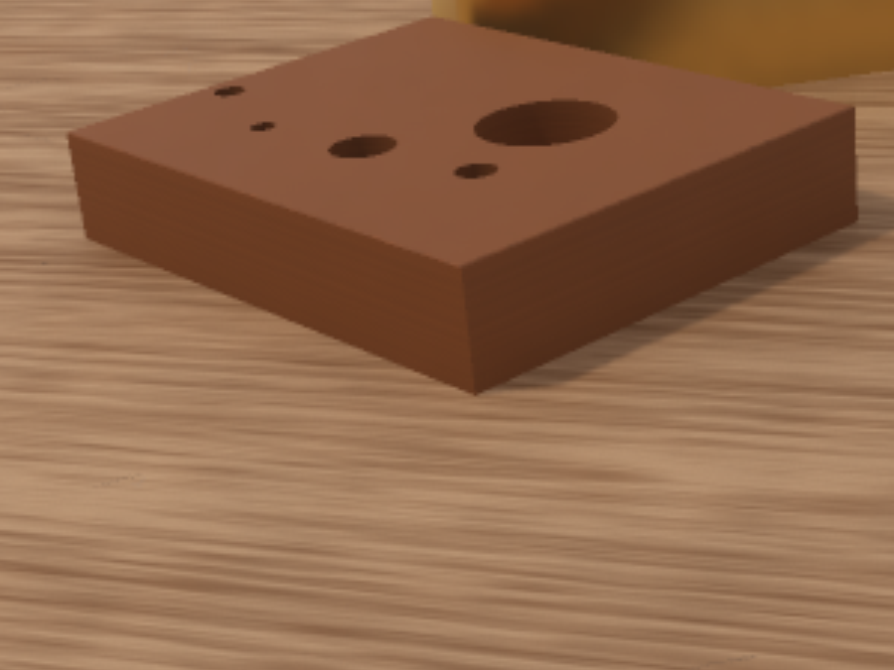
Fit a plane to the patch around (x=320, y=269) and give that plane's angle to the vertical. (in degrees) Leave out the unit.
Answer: 0
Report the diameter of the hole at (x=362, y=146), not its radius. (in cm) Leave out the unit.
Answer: 2.1
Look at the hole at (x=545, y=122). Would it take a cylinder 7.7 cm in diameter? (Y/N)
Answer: N
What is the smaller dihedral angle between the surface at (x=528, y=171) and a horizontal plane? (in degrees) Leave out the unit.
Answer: 0
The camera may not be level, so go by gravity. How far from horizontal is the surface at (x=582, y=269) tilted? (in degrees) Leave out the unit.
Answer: 90
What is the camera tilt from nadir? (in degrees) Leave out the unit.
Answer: 67
